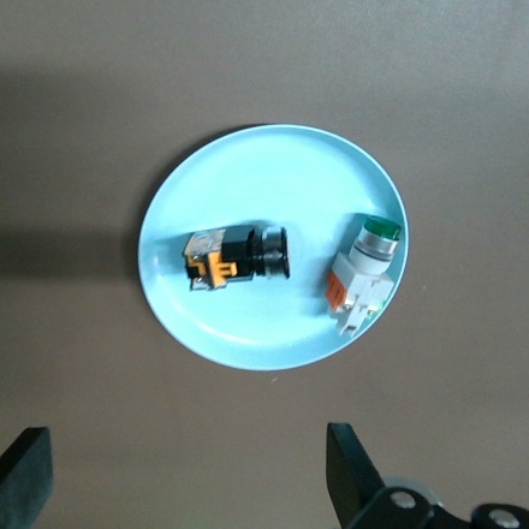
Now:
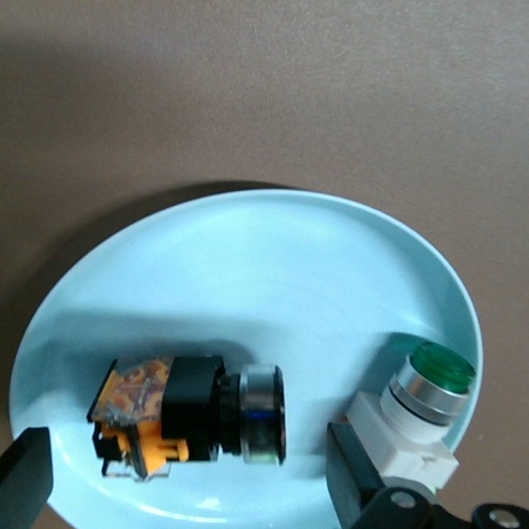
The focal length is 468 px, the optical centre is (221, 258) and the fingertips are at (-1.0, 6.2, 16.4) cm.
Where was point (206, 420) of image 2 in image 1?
[245, 253]
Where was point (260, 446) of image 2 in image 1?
[275, 269]
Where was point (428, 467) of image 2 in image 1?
[375, 285]
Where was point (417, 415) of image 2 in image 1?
[369, 255]
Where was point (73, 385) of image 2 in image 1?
[168, 255]
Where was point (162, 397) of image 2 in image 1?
[221, 242]
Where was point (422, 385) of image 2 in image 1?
[371, 238]
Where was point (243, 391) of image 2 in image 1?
[264, 240]
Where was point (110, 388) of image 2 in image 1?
[192, 243]
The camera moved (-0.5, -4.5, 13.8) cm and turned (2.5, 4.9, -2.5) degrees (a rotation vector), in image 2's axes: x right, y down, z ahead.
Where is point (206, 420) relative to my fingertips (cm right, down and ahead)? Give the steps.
Same point in image 1: (245, 253)
Lens distortion: small
With the camera's turn undone = (245, 253) rotated by (-2.5, -4.9, 2.5) degrees = (205, 274)
Parallax in y = 274 - 420 = -146 px
Pixels from centre = 274 - 258 = 16 px
Depth = (focal length * move down - pixels from centre * move ahead) / parallax = (468 * (-4.5) - 16 * 13.8) / (-146) = (-2106 - 220.8) / (-146) = -2326.8 / (-146) = 15.9 cm
Right of the camera = (x - centre x) * depth / focal length = (206 - 221) * 15.9 / 468 = -0.5 cm
Down from the camera = (y - centre y) * depth / focal length = (420 - 258) * 15.9 / 468 = 5.5 cm
Offset = (right, down, depth) - fingertips = (-0.5, 5.5, 15.9) - (-1.0, 6.2, 16.4) = (0.5, -0.7, -0.5) cm
Would the fingertips close on that exact spot? yes
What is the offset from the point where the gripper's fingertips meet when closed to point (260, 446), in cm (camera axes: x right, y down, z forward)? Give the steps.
Same point in image 1: (275, 269)
Lens distortion: small
With the camera's turn undone = (275, 269) rotated by (-2.5, -4.9, 2.5) degrees = (234, 291)
Parallax in y = 291 - 446 = -155 px
Pixels from centre = 291 - 258 = 33 px
Depth = (focal length * move down - pixels from centre * move ahead) / parallax = (468 * (-4.5) - 33 * 13.8) / (-155) = (-2106 - 455.4) / (-155) = -2561.4 / (-155) = 16.5 cm
Right of the camera = (x - centre x) * depth / focal length = (260 - 221) * 16.5 / 468 = 1.4 cm
Down from the camera = (y - centre y) * depth / focal length = (446 - 258) * 16.5 / 468 = 6.6 cm
Offset = (right, down, depth) - fingertips = (1.4, 6.6, 16.5) - (-1.0, 6.2, 16.4) = (2.4, 0.4, 0.1) cm
Would the fingertips close on that exact spot? maybe
